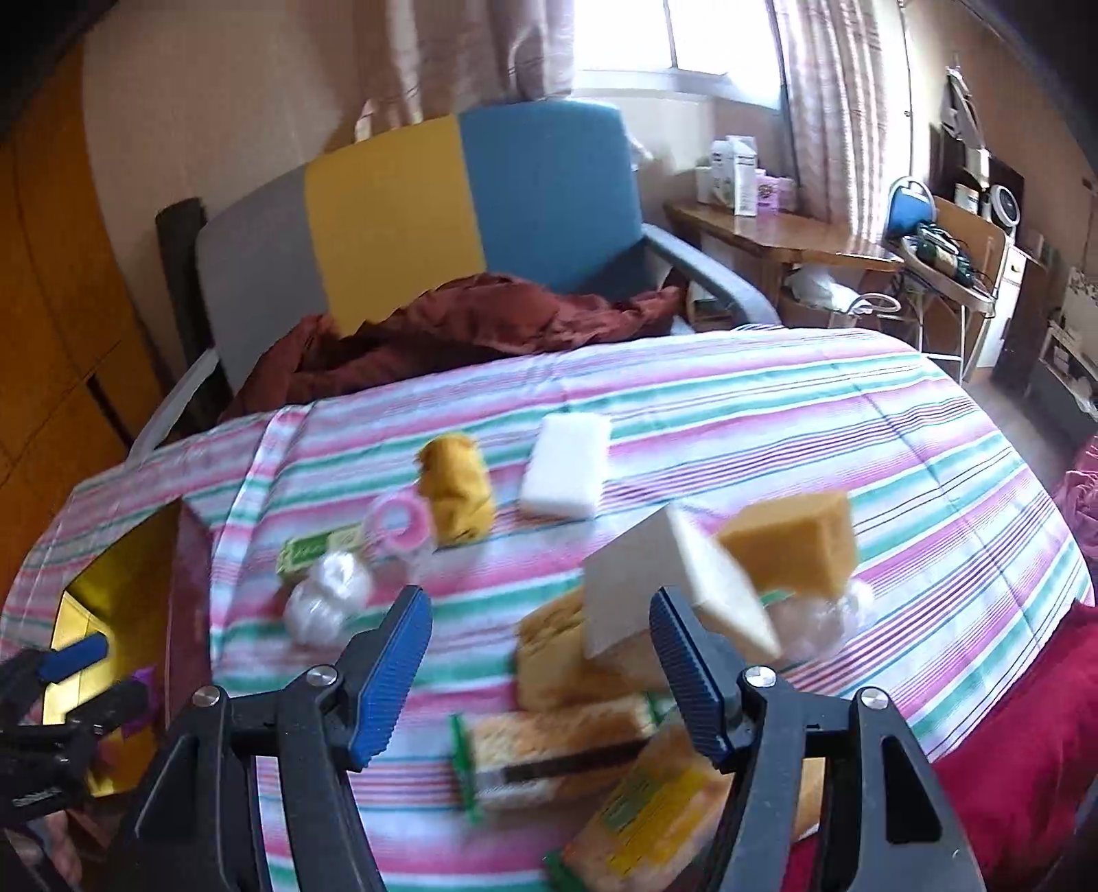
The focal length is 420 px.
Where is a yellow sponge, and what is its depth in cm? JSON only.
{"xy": [550, 652], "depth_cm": 20.3}
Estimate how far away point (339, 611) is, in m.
0.241
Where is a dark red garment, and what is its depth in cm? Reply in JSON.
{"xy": [467, 323], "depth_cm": 54.4}
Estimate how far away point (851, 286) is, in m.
0.846
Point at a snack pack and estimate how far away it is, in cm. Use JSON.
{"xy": [563, 755], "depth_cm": 17.2}
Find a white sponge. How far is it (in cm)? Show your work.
Location: (567, 467)
Edges: (530, 457), (607, 476)
Apparent size = sqrt((607 - 530)^2 + (476 - 457)^2) = 79 px
Physical size ≈ 6.2 cm
Distance from the camera = focal length * physical size / apparent size = 420 * 6.2 / 79 = 33.0 cm
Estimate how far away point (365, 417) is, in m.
0.429
